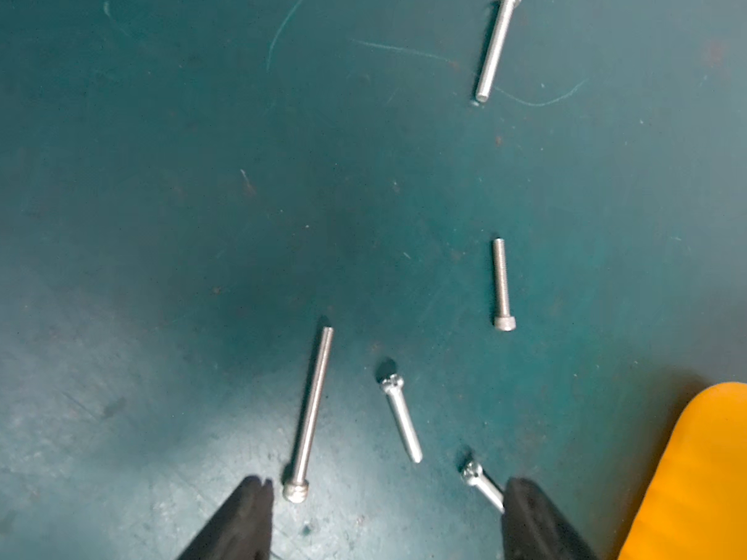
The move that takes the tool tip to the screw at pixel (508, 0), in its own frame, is 4.7 centimetres right, 10.3 centimetres up and 13.1 centimetres forward.
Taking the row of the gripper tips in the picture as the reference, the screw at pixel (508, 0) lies above it.
